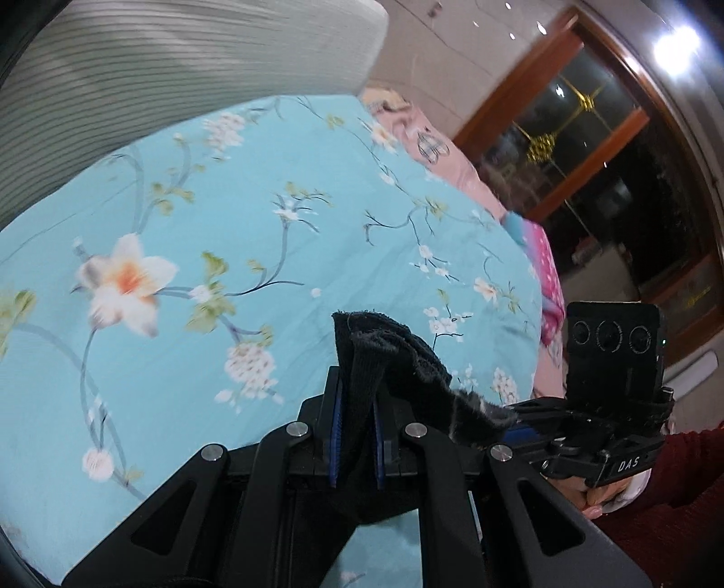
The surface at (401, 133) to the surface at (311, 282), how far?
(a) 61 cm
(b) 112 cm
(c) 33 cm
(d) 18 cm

b

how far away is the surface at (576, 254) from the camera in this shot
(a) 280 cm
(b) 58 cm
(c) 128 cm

a

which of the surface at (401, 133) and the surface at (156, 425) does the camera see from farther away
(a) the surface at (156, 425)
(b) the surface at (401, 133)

b

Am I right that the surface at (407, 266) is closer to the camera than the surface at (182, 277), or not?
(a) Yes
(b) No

b

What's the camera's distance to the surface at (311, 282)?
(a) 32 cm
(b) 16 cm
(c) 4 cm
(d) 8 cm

a

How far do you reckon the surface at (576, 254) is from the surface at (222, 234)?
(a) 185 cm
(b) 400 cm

b

